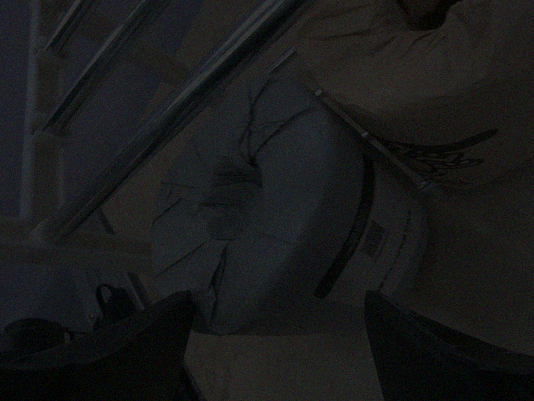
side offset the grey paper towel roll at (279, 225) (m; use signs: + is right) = +0.002
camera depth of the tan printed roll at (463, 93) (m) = 0.101
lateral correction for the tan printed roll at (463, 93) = right
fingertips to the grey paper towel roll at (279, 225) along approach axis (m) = 0.006
